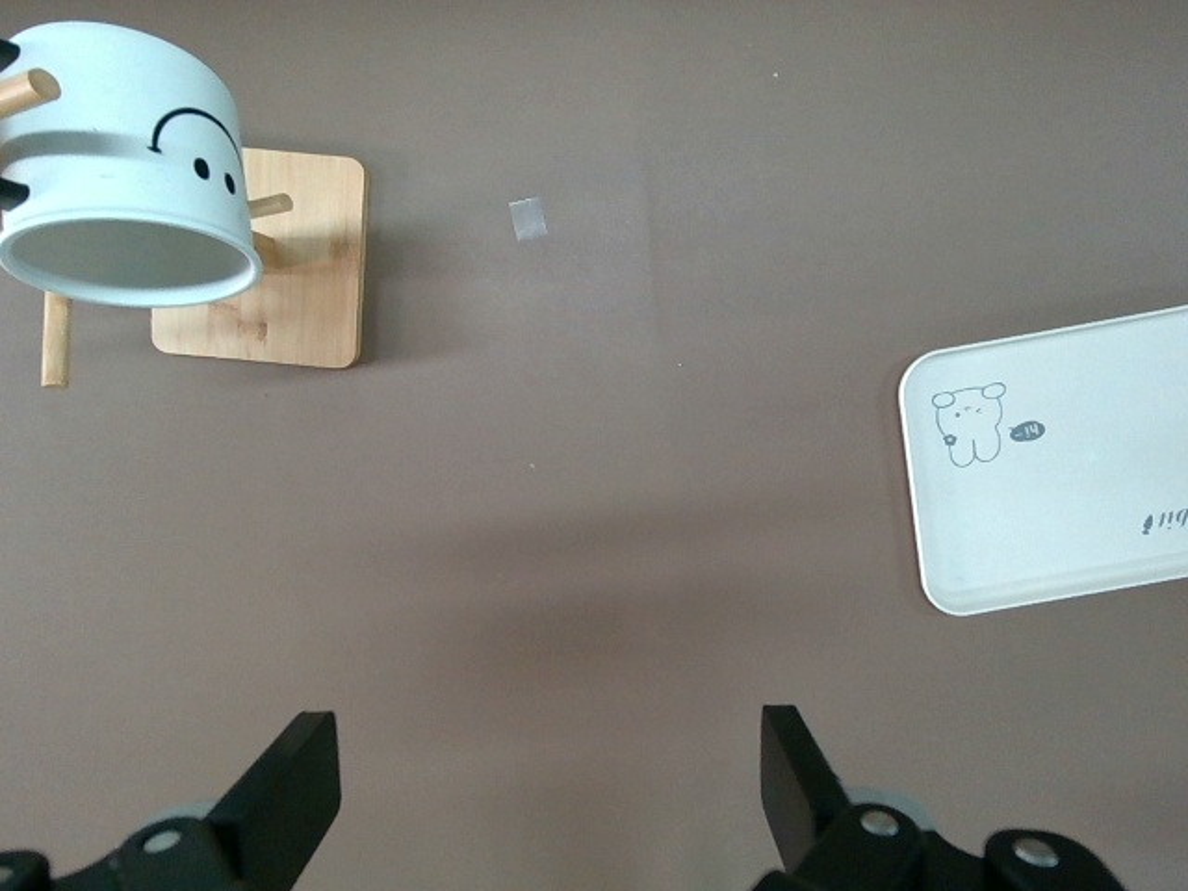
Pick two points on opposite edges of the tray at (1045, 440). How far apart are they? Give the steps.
Actual size ~ 21.7 cm
Opposite edges: (1036, 335), (1079, 595)
Size in the image = sqrt((1079 - 1036)**2 + (595 - 335)**2) = 264 px
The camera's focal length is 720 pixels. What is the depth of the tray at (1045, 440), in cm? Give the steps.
Distance from the camera = focal length * actual size / size in the image = 720 * 21.7 / 264 = 59.2 cm
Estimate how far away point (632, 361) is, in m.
0.57
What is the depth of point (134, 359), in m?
0.57
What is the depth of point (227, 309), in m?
0.56
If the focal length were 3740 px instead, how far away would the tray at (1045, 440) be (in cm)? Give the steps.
Distance from the camera = focal length * actual size / size in the image = 3740 * 21.7 / 264 = 307.4 cm
